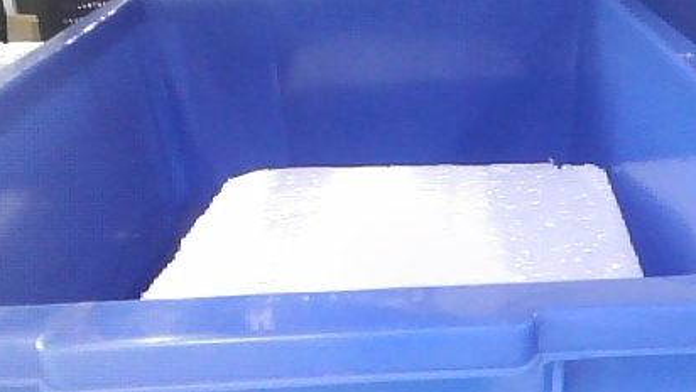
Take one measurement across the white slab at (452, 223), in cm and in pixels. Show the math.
Real span ≈ 25.4 cm
Opposite edges: (184, 235), (623, 217)
Apparent span = √((623 - 184)² + (235 - 217)²) = 439 px
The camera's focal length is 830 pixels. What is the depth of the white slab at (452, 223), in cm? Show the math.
Distance from the camera = focal length · real span / apparent span = 830 · 25.4 / 439 = 48.0 cm
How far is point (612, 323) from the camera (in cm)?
20.6
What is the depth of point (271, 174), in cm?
56.4
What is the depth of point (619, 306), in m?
0.20
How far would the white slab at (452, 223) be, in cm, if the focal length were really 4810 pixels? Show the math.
Distance from the camera = focal length · real span / apparent span = 4810 · 25.4 / 439 = 278.3 cm
